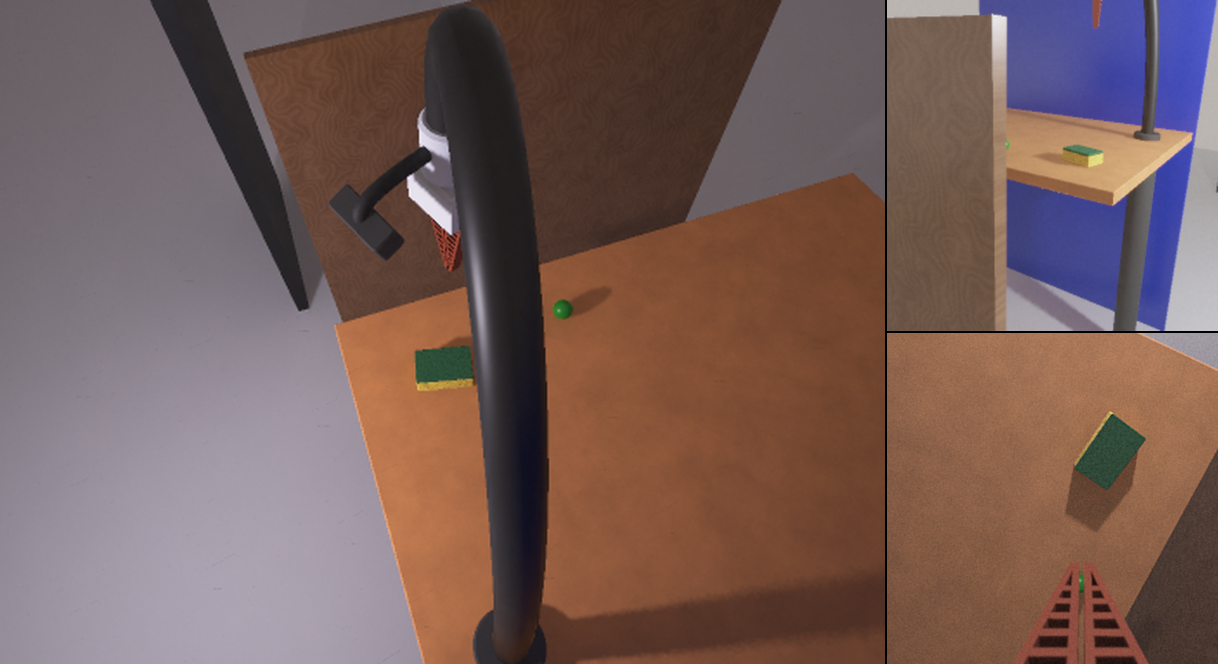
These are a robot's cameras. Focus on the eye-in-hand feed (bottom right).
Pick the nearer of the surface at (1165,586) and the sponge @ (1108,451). sponge @ (1108,451)
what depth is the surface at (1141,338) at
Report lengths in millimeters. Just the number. 397
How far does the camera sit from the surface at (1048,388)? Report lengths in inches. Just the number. 16.8
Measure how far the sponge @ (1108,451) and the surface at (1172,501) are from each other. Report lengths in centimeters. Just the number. 14.2
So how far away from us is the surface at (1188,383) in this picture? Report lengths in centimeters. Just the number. 41.1
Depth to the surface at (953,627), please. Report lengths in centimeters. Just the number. 58.0
